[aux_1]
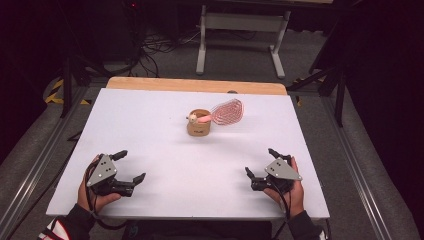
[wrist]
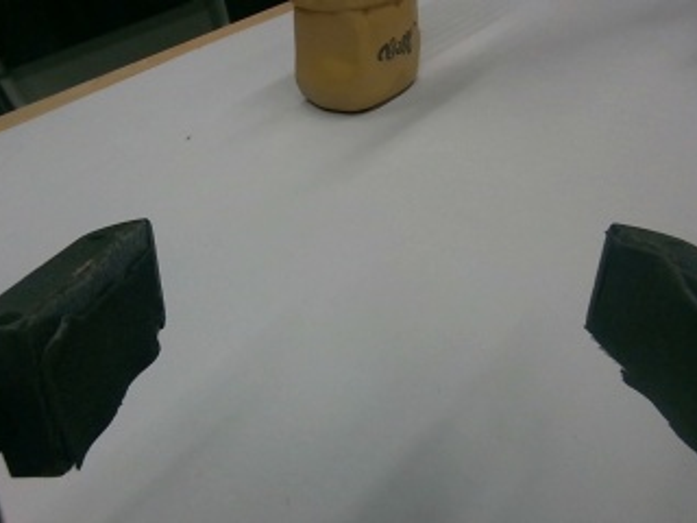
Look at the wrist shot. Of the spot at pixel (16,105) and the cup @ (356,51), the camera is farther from the spot at pixel (16,105).
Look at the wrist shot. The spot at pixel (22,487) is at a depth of 5.6 inches.
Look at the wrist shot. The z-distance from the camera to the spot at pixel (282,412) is 6.0 inches.
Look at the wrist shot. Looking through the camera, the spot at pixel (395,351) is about 6.5 inches away.
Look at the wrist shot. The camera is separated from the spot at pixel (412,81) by 12.5 inches.
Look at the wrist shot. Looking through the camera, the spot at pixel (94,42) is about 59.4 inches away.
